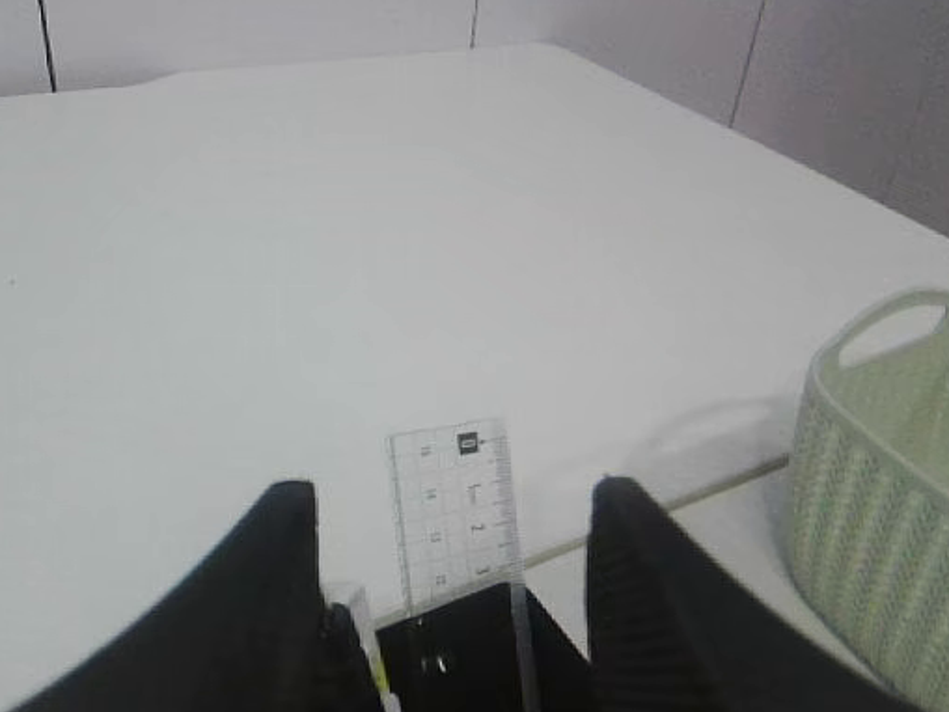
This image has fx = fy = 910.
From the tips of the fingers, how far forward along the approach axis is the basket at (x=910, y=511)? Reply in plain English.

It's 14.0 centimetres.

Which direction and how far sideways to align the fingertips with the basket? Reply in plain English.

It comes to 14.1 centimetres right.

